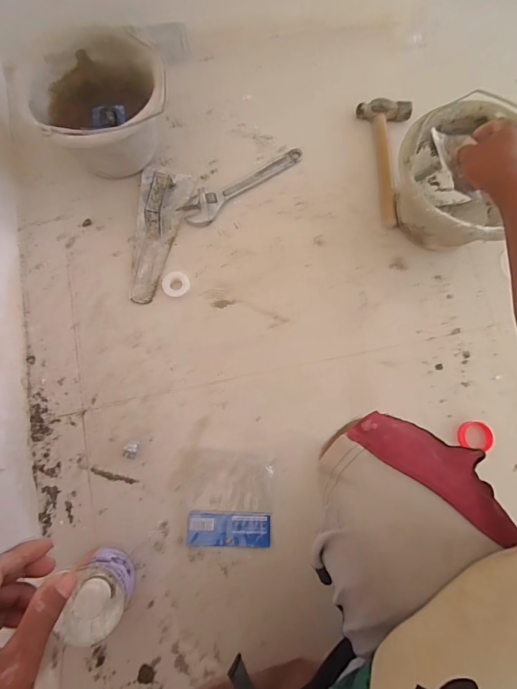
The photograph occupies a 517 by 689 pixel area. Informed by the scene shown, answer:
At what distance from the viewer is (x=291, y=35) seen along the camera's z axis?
0.876 metres

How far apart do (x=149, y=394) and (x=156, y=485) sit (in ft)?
0.513

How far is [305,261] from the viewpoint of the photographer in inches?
29.30

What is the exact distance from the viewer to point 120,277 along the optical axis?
72.1 centimetres

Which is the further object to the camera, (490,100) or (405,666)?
(490,100)

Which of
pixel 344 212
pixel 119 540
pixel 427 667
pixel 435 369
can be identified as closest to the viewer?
pixel 427 667

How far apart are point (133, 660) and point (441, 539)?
23.25 inches

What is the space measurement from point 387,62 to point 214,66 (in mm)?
412

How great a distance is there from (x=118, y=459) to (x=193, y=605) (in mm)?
265

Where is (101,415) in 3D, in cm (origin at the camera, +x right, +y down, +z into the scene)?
(-28.0, 12.8, 66.0)

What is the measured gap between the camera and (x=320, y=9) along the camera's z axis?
85.8 centimetres

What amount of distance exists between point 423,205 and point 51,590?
67.5 cm

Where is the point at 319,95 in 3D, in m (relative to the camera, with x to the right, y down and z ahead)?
(0.140, -0.570, 0.843)

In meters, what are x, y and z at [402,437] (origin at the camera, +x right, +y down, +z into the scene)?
(0.105, 0.068, 0.270)

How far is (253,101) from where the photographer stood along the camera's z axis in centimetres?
83.2

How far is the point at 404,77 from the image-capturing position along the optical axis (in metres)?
0.881

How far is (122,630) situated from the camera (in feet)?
1.904

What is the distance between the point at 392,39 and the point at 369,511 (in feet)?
3.476

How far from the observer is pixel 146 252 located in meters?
0.732

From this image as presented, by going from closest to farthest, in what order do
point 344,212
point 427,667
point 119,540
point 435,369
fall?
point 427,667, point 119,540, point 435,369, point 344,212

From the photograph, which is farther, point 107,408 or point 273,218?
point 273,218

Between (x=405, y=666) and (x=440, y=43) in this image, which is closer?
(x=405, y=666)

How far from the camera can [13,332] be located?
655mm
